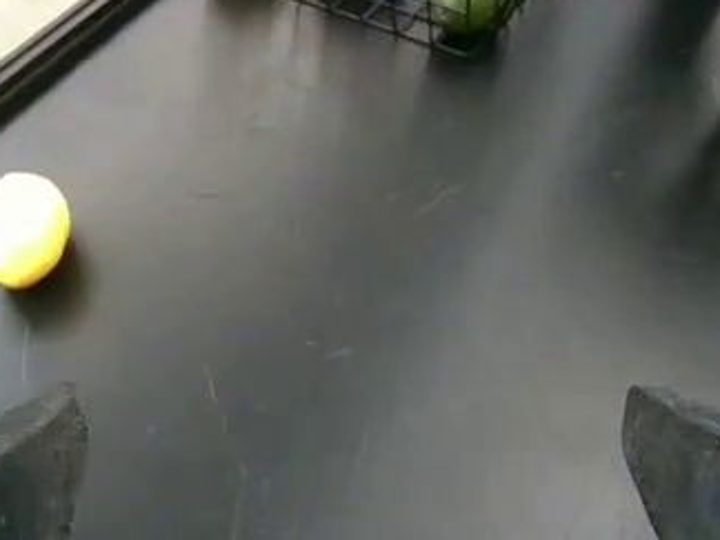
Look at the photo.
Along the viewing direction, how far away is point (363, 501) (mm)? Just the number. 313
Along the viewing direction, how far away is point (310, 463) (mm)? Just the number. 323
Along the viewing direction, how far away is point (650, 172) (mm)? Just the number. 440
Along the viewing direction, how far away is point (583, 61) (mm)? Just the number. 506
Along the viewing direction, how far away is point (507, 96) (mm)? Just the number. 482
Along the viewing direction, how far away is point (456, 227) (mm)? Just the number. 411
